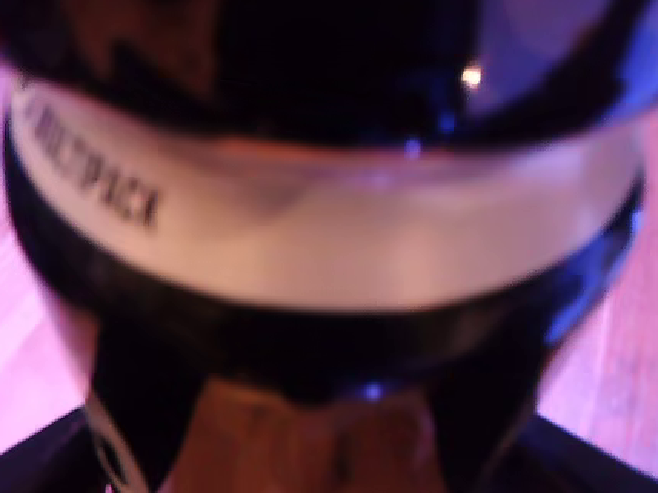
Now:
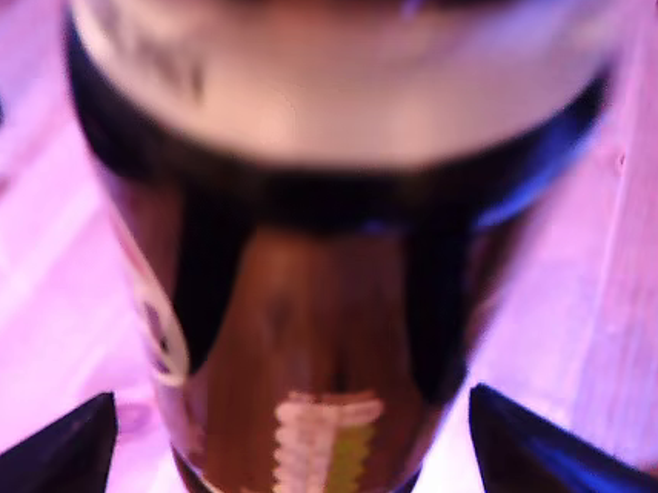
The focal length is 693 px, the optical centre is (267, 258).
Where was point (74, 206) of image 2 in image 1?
hidden
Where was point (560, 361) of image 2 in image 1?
hidden
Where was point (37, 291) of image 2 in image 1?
[8, 367]
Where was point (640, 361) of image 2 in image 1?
[645, 439]
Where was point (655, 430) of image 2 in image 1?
out of view
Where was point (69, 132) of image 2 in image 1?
hidden
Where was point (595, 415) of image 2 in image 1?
out of view
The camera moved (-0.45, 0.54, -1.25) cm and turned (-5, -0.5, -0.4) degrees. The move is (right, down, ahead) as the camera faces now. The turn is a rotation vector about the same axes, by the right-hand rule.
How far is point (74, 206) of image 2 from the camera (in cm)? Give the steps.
In image 1: hidden, so can't triangulate
Estimated depth ≈ 34.8 cm
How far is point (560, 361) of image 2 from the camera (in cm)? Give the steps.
In image 1: hidden, so can't triangulate
Estimated depth ≈ 29.8 cm
